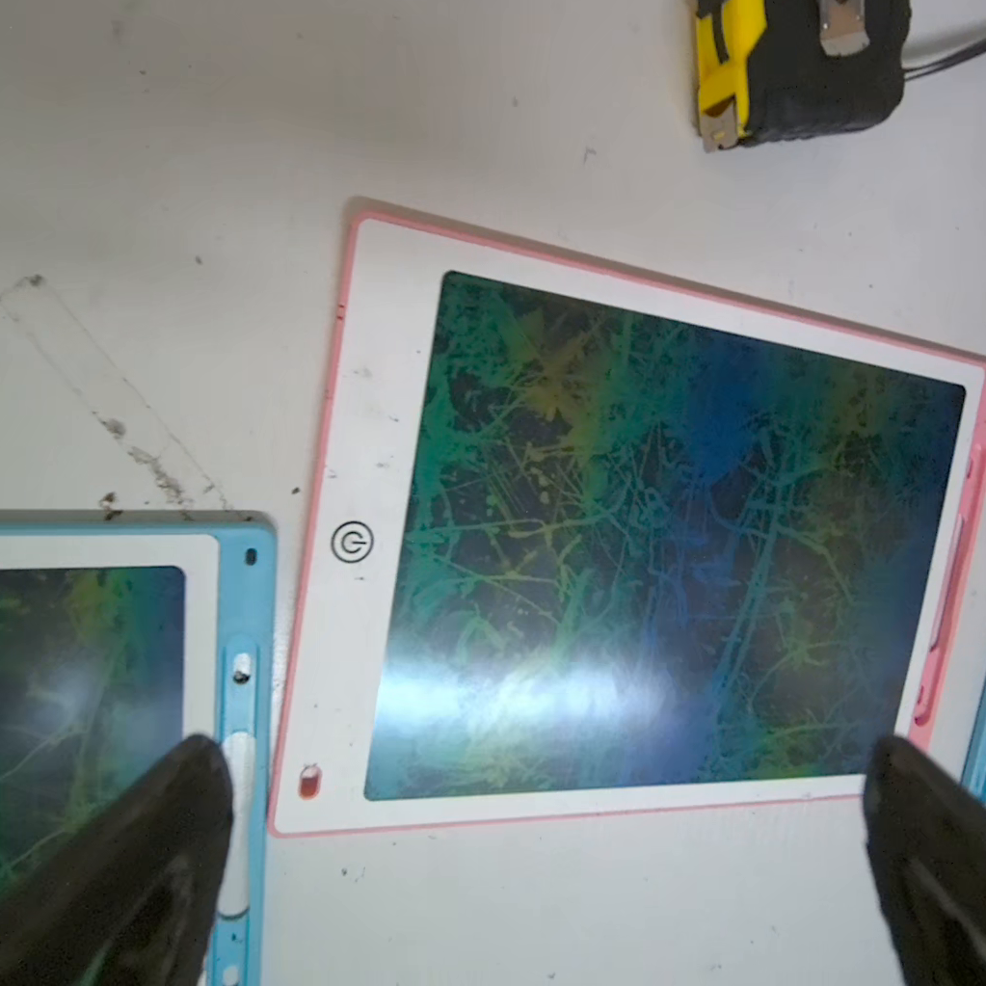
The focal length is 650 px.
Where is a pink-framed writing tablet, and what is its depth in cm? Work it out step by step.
Location: (650, 486)
Edges: (601, 814), (682, 284)
Span in the image = √((682 − 601)² + (814 − 284)²) = 536 px
Actual span ≈ 19.1 cm
Depth = focal length × actual span ÷ span in the image = 650 × 19.1 ÷ 536 = 23.2 cm
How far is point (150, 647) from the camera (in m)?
0.192
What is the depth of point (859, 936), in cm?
30.7
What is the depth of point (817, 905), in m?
0.295
